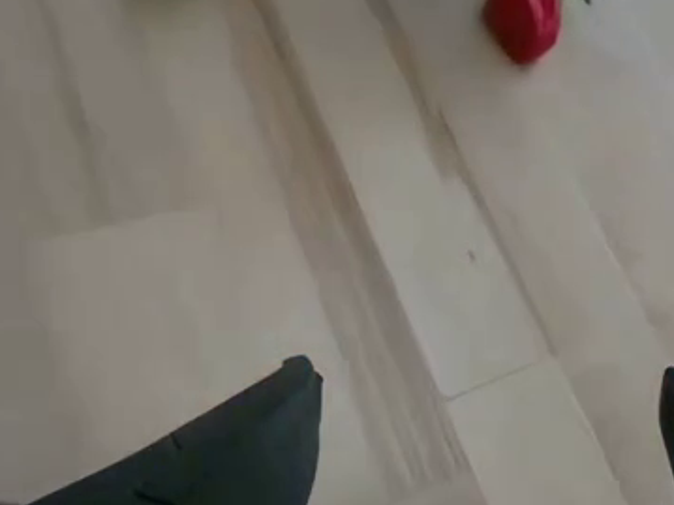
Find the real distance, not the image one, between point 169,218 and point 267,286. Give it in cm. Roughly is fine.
3
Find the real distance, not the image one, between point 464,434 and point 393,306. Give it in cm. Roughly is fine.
5
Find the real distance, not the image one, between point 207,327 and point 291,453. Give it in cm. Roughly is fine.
9
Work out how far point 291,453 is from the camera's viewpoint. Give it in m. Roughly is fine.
0.09
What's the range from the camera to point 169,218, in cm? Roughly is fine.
19
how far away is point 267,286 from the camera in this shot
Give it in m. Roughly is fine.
0.19
